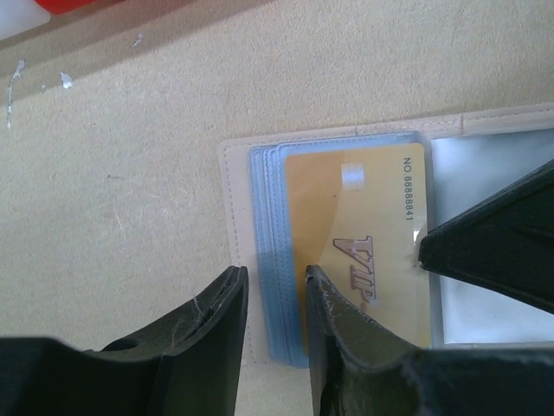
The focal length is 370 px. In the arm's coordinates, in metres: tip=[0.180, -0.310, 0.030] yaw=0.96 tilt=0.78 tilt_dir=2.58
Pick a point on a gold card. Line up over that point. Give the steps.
Gold card: at (357, 190)
Where the gripper would land: (277, 270)
Offset right in the picture: about 0.033 m
Offset up in the picture: about 0.034 m
Picture right, in the arm's axes = (cos(yaw), sin(yaw)) = (cos(0.96), sin(0.96)) = (0.574, 0.819)
Picture up, in the arm's axes = (-sin(yaw), cos(yaw)) = (-0.819, 0.574)
Move = offset right * picture right + offset up * picture up = 0.033 * (0.574, 0.819) + 0.034 * (-0.819, 0.574) = (-0.009, 0.047) m
Goal = tip + move = (0.180, -0.310) + (-0.009, 0.047) = (0.171, -0.263) m
Distance to move = sqrt((-0.009)^2 + 0.047^2) = 0.048 m
Lined up before moving (within 0.02 m)? 0.048 >= 0.02, so no
